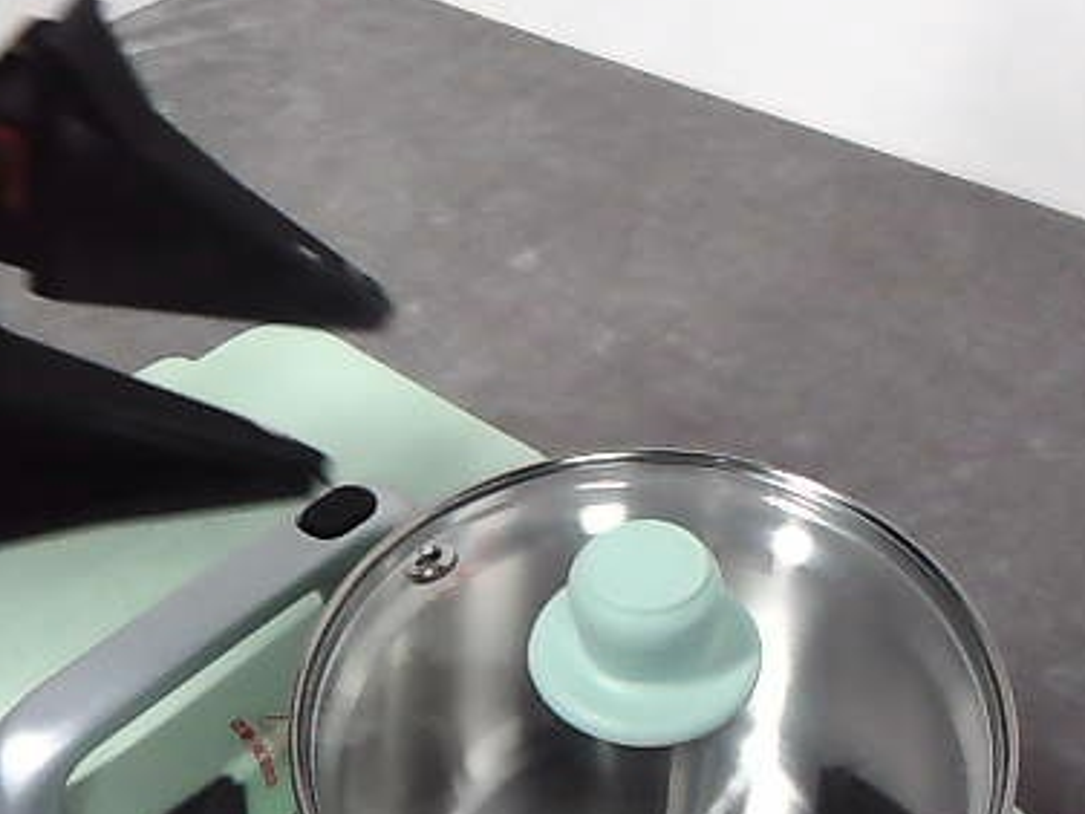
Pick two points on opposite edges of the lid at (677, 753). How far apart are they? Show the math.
Actual span ≈ 15.3 cm
Endpoints: (295, 753), (1014, 753)
Span in pixels = 1014 − 295 = 719 px
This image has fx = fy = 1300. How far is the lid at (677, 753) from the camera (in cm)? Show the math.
Distance = focal length × actual span / span in pixels = 1300 × 15.3 / 719 = 27.7 cm
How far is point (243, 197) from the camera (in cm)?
27.7
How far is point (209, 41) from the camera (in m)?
0.90
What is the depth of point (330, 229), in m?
0.71
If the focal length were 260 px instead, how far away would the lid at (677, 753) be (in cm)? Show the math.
Distance = focal length × actual span / span in pixels = 260 × 15.3 / 719 = 5.5 cm
